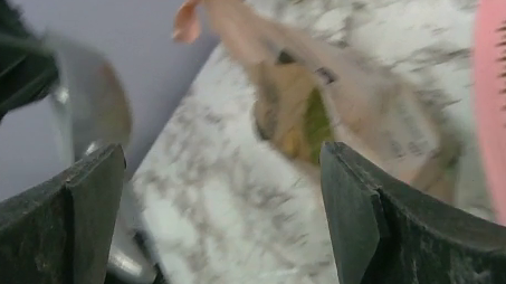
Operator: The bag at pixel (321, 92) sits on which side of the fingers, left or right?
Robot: Right, judging by the image.
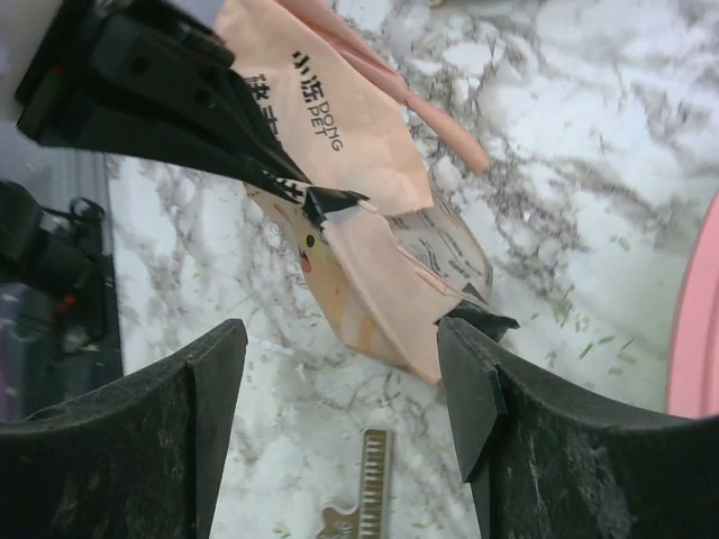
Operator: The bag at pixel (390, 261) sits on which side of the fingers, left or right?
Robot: Right, judging by the image.
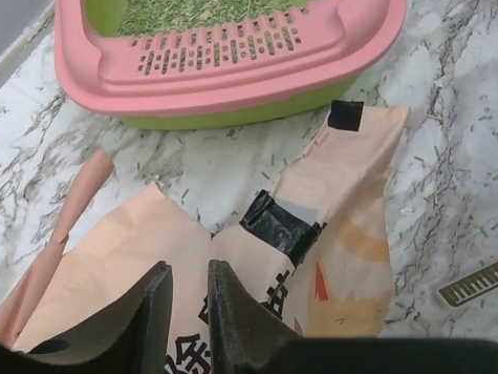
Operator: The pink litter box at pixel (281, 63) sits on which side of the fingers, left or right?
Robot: Right, judging by the image.
